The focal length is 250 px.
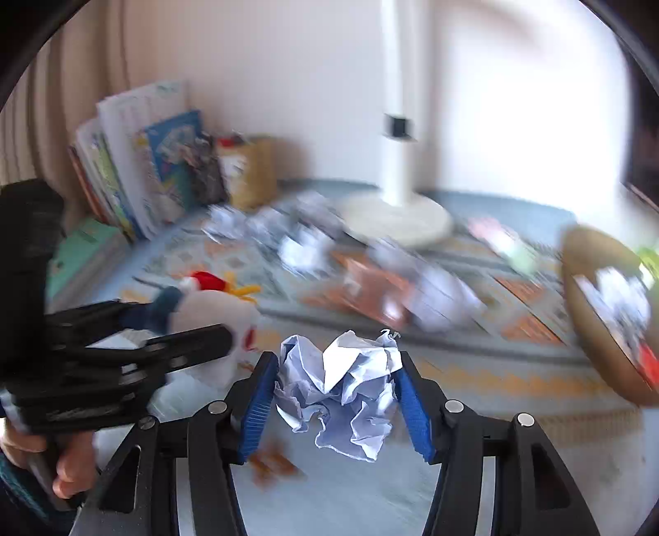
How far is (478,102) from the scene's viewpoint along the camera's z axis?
249 mm

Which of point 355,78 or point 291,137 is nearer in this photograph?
point 355,78

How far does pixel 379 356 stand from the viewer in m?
0.102

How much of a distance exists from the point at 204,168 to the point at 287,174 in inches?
6.47

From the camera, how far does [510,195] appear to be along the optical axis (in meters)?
0.328

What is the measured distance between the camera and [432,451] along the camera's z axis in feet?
0.197

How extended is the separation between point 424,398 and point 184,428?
0.273 ft

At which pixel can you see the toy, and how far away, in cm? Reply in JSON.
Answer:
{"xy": [205, 313], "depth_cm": 13.3}

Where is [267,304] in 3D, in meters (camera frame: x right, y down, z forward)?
(-0.064, 0.011, 0.245)

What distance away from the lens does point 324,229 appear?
303mm

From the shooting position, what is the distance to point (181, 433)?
0.206 ft

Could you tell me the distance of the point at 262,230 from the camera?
27.1cm

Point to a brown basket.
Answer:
[605, 313]

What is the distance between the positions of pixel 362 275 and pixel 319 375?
0.397 feet

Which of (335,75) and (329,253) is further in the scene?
(335,75)

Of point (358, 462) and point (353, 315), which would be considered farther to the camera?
point (353, 315)

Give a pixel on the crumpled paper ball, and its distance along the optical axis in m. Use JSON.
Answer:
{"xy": [342, 383], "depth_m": 0.104}

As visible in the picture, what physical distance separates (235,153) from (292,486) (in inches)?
16.26

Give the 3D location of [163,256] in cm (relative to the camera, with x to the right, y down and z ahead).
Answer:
(-26.4, -5.6, 33.2)

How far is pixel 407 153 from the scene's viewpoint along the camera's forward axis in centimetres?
28.6
